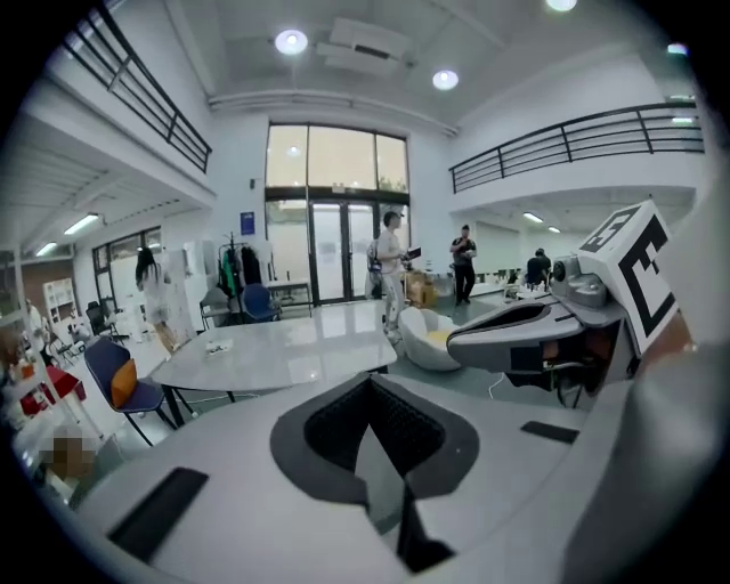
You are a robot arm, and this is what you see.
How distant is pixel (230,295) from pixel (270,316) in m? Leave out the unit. 1.17
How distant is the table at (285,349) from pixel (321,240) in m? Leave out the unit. 3.46
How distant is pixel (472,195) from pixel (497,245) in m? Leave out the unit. 2.73
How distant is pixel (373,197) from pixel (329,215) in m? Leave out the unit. 1.20
